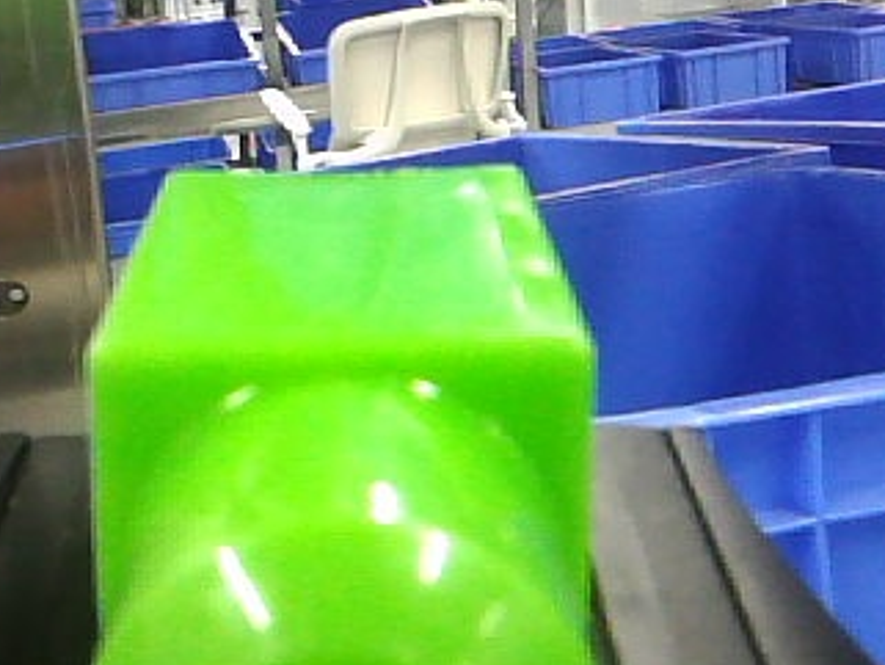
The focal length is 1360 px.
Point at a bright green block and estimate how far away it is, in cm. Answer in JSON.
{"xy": [337, 440], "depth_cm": 7.9}
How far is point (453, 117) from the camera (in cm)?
250.8
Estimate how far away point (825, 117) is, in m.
1.192
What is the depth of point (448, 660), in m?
0.072
